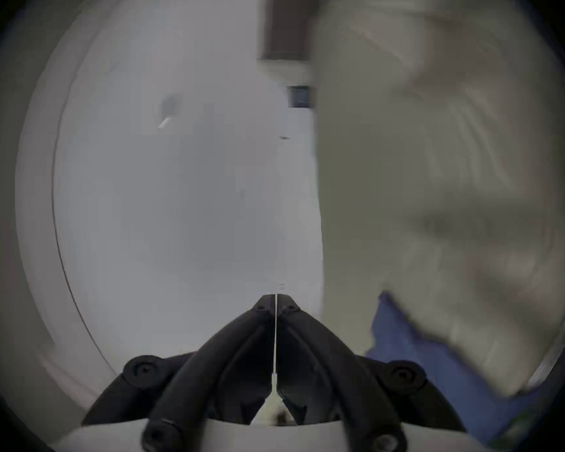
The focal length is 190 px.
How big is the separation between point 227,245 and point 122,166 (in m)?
1.012

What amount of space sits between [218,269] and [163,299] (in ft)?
1.810

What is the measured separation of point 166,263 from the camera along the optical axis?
113.0cm

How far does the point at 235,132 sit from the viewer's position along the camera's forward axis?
106.2 centimetres

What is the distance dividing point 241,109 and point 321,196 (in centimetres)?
76.6

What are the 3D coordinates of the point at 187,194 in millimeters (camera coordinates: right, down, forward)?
(-614, -199, 1085)

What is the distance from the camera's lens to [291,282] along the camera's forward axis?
4.057 ft

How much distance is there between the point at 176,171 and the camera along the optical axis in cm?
105.4

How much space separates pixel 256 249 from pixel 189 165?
0.697m

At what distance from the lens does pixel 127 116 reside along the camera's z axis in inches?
36.45

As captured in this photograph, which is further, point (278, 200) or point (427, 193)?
point (278, 200)

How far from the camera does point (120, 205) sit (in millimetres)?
1027

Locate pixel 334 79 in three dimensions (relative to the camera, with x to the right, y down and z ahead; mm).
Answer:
(194, -526, 513)

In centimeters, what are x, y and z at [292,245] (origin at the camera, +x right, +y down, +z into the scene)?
(6.4, 12.9, 119.8)

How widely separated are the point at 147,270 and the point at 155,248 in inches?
7.95

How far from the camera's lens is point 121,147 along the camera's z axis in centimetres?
96.2

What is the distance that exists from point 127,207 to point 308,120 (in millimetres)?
1373

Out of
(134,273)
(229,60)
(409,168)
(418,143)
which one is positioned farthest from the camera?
(134,273)

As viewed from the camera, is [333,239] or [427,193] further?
[333,239]

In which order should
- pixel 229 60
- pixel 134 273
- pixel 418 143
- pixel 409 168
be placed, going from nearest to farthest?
1. pixel 418 143
2. pixel 409 168
3. pixel 229 60
4. pixel 134 273

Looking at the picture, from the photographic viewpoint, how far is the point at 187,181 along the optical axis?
1074 mm

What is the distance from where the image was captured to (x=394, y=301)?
45.7 cm

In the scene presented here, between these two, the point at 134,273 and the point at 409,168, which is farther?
the point at 134,273
